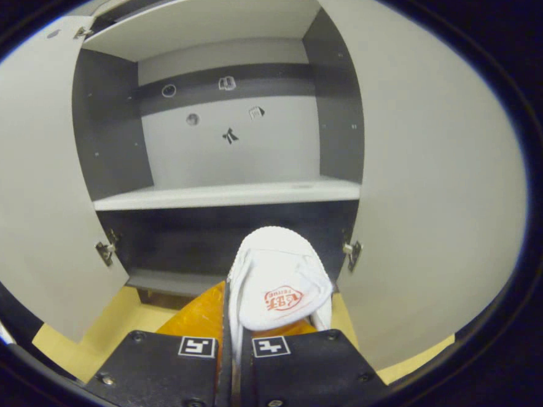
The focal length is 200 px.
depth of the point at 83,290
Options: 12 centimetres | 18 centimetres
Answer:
18 centimetres
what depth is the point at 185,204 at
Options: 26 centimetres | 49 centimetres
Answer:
26 centimetres
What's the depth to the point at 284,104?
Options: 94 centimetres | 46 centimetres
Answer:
46 centimetres
